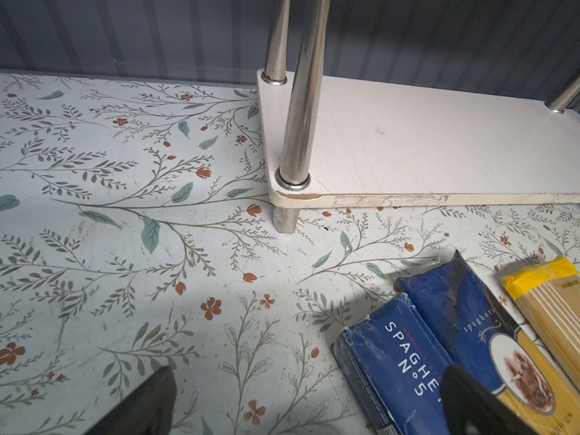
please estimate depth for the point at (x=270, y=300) The depth is 9.3 in.
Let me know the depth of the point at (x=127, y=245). Approximately 9.8 in.
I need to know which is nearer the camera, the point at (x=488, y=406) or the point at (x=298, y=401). The point at (x=488, y=406), I think.
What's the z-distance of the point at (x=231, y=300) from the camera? The depth is 9.1 in.
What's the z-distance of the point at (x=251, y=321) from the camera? Approximately 8.8 in.
